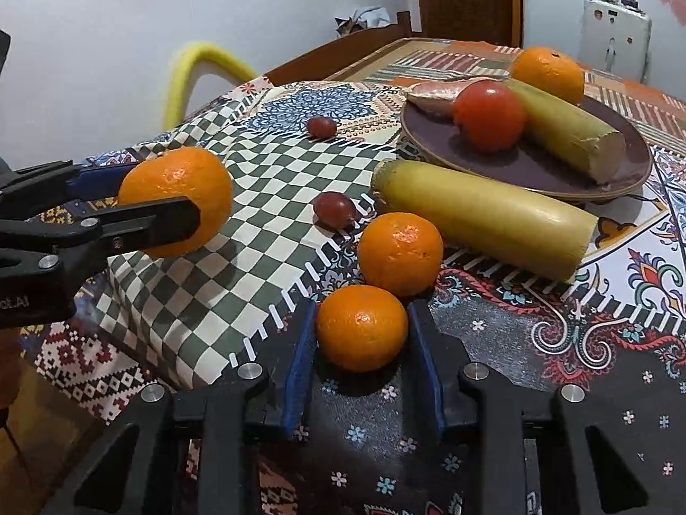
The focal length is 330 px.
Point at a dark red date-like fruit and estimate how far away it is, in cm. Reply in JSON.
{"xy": [334, 206], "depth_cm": 17.4}
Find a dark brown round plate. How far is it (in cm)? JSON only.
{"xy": [633, 149], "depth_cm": 17.0}
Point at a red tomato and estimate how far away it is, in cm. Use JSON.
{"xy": [489, 117], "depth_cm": 17.9}
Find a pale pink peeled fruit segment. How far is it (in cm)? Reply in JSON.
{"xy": [437, 93], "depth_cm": 22.9}
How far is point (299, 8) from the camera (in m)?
1.433
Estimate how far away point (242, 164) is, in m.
0.251
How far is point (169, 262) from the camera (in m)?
0.174
